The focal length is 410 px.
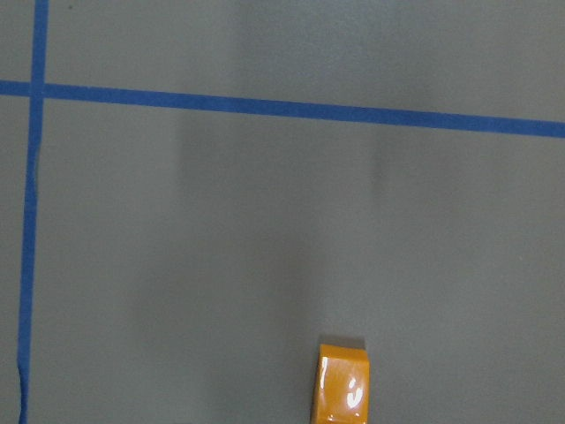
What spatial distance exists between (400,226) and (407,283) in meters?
0.04

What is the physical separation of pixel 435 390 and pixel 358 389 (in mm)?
65

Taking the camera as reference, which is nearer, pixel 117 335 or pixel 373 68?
pixel 373 68

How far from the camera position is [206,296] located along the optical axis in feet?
0.94

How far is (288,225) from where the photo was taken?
0.28 m

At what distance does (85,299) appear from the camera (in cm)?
29.1

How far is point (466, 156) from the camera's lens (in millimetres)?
269

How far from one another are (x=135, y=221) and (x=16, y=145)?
0.10 meters

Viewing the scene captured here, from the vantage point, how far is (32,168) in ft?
0.94

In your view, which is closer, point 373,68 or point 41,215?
point 373,68

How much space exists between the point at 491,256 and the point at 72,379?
30.7 centimetres

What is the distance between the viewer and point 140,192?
0.28 m

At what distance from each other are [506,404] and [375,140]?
20.3 cm

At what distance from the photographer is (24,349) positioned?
0.30 metres

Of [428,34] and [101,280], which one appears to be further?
[101,280]

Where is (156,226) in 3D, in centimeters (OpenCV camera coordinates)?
(-8.8, 1.1, 28.5)

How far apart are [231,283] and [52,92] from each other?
18.1 cm

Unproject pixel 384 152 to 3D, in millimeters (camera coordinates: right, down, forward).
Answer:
(67, -39, 272)

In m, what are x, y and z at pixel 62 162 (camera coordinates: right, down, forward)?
(-0.154, -0.033, 0.285)

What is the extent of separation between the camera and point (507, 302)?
27.5cm

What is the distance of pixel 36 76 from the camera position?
0.28 m
